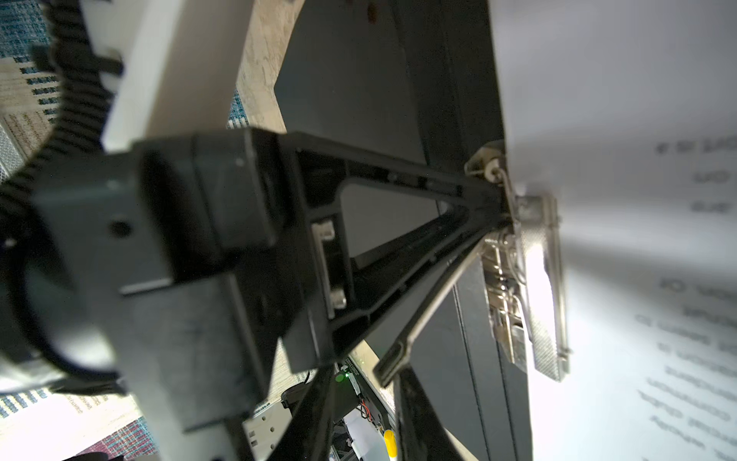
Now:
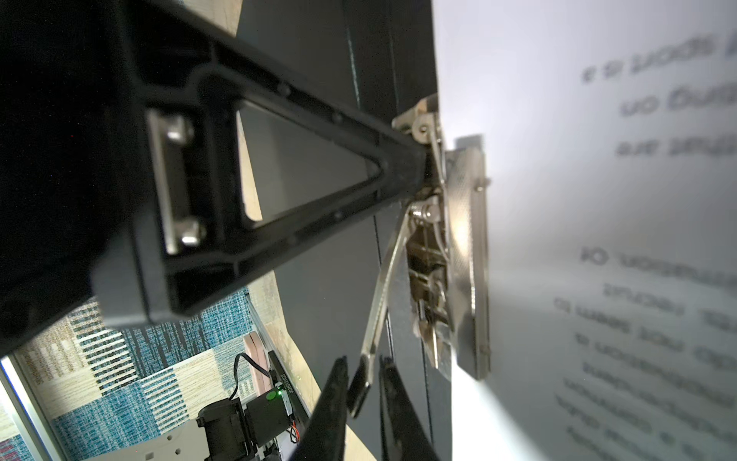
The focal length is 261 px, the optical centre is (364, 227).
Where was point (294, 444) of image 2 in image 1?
[365, 419]
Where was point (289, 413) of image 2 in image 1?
[358, 392]
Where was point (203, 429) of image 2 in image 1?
[288, 410]
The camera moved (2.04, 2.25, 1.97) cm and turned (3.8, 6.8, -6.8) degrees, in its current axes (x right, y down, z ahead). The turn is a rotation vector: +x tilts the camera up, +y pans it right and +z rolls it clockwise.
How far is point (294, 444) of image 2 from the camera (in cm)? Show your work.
Match in image 1: (365, 419)
Lens distortion: small, but non-square pixels can throw off triangulation
Depth by eye ≈ 41.2 cm
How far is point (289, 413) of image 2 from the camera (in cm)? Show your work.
Match in image 1: (358, 392)
Lens distortion: small, but non-square pixels can throw off triangulation
Depth by eye ≈ 40.5 cm
